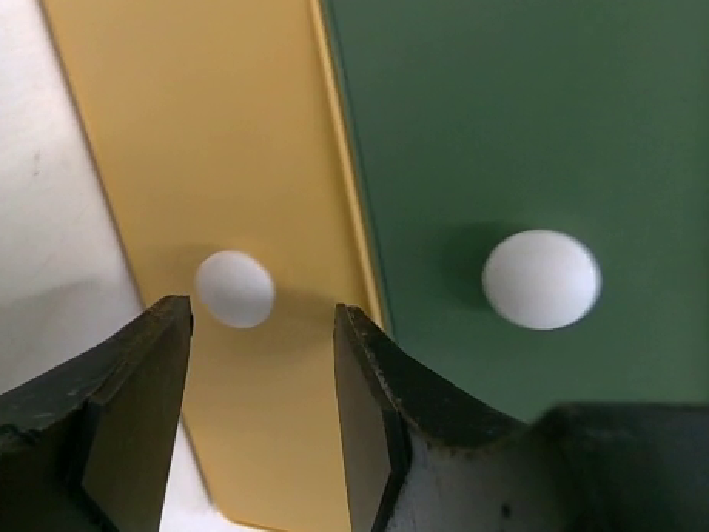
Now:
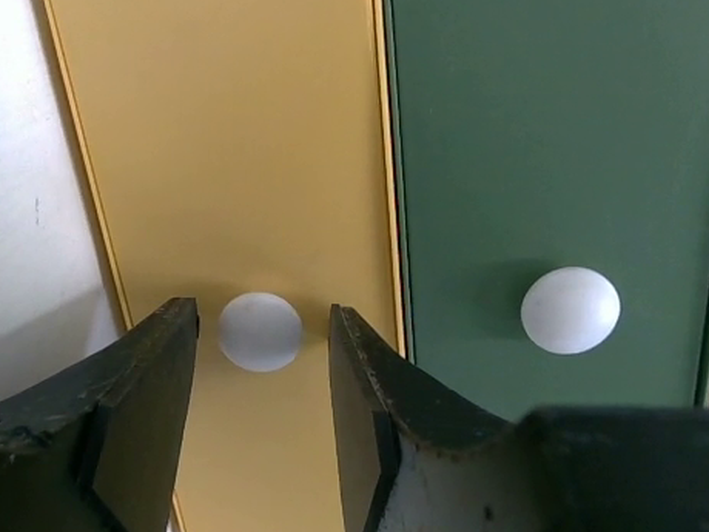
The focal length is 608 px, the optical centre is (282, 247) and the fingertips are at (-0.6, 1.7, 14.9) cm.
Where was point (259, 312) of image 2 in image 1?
[234, 270]
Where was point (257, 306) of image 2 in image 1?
[232, 264]
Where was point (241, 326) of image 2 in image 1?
[218, 282]
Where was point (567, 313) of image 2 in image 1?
[535, 283]
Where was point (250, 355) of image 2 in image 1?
[230, 311]
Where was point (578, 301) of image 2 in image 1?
[547, 269]
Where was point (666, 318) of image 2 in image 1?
[661, 290]
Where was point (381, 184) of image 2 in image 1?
[335, 155]
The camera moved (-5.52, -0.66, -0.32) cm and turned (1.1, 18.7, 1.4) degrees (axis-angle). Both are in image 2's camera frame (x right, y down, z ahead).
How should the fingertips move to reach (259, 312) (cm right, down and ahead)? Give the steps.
Match in image 1: (234, 270)
Lens distortion: small
With the camera's turn undone = (234, 270) rotated by (-1.1, -18.7, -1.4) degrees = (22, 288)
Disparity in x = 22 - 259 = -237 px
Pixels from centre = 22 - 282 = -260 px
Depth = (focal length · move right - pixels from centre · move ahead) / disparity = (608 · (-5.52) - (-260) · (-0.32)) / (-237) = (-3356.16 - 83.2) / (-237) = -3439.36 / (-237) = 14.5 cm
Right of the camera = (x - centre x) · depth / focal length = (259 - 282) · 14.5 / 608 = -0.5 cm
Down from the camera = (y - centre y) · depth / focal length = (312 - 247) · 14.5 / 608 = 1.6 cm
From the fingertips = (right, down, depth) - fingertips = (-0.5, 1.6, 14.5) - (-0.6, 1.7, 14.9) = (0.1, -0.1, -0.4) cm
Between the fingers? yes
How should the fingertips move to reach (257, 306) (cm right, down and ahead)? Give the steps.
Match in image 1: (232, 264)
Lens distortion: small
With the camera's turn undone = (232, 264) rotated by (-1.1, -18.7, -1.4) degrees = (19, 282)
Disparity in x = 19 - 257 = -238 px
Pixels from centre = 19 - 282 = -263 px
Depth = (focal length · move right - pixels from centre · move ahead) / disparity = (608 · (-5.52) - (-263) · (-0.32)) / (-238) = (-3356.16 - 84.16) / (-238) = -3440.32 / (-238) = 14.5 cm
Right of the camera = (x - centre x) · depth / focal length = (257 - 282) · 14.5 / 608 = -0.6 cm
Down from the camera = (y - centre y) · depth / focal length = (306 - 247) · 14.5 / 608 = 1.4 cm
From the fingertips = (right, down, depth) - fingertips = (-0.6, 1.4, 14.5) - (-0.6, 1.7, 14.9) = (0.0, -0.3, -0.4) cm
Between the fingers? yes
